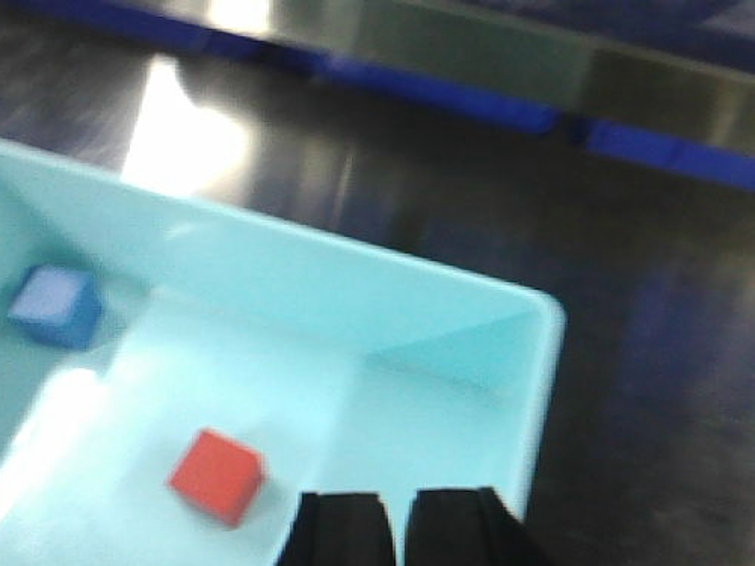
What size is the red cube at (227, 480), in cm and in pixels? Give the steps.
Real size: about 4.2 cm
Edge pixels: (185, 456), (254, 495)
Apparent size = sqrt((254 - 185)^2 + (495 - 456)^2) = 79 px
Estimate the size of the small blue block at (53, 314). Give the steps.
Real size: about 4.6 cm
Edge pixels: (48, 344), (63, 267)
Apparent size = sqrt((63 - 48)^2 + (344 - 267)^2) = 78 px
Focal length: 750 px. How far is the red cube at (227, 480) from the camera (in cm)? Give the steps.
Distance = focal length * real size / apparent size = 750 * 4.2 / 79 = 39.9 cm
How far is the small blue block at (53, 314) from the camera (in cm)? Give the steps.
Distance = focal length * real size / apparent size = 750 * 4.6 / 78 = 44.2 cm
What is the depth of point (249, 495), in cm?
40.0
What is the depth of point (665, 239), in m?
0.523
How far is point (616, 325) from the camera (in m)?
0.484
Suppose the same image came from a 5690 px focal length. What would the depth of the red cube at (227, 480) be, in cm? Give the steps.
Distance = focal length * real size / apparent size = 5690 * 4.2 / 79 = 302.5 cm
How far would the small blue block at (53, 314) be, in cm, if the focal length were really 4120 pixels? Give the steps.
Distance = focal length * real size / apparent size = 4120 * 4.6 / 78 = 243.0 cm
